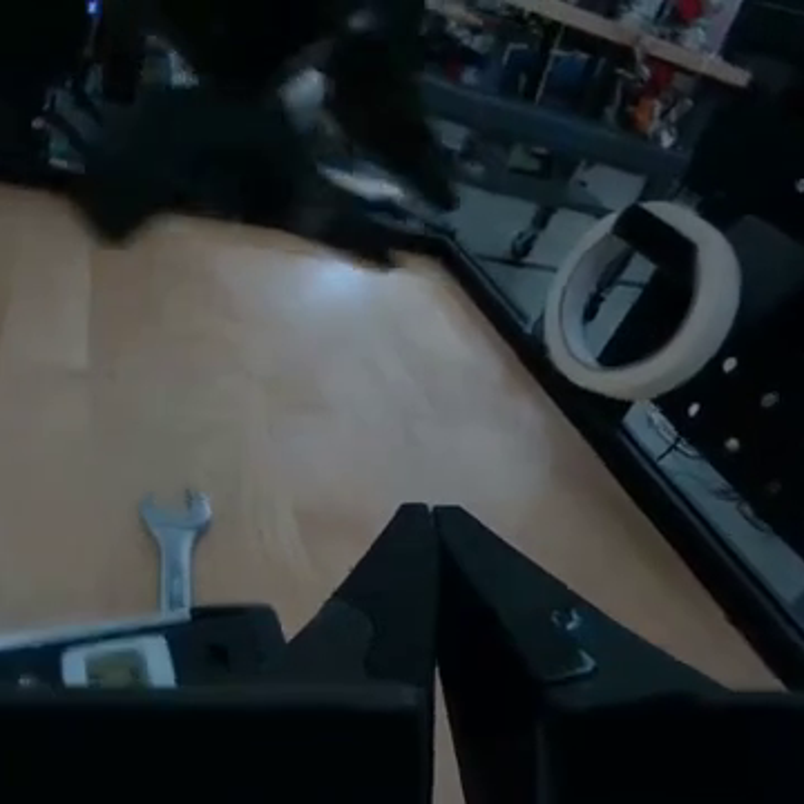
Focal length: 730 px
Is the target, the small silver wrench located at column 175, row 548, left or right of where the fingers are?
left

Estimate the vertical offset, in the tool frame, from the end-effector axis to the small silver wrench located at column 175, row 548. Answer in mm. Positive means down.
100

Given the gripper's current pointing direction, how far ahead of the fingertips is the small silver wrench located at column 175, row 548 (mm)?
155

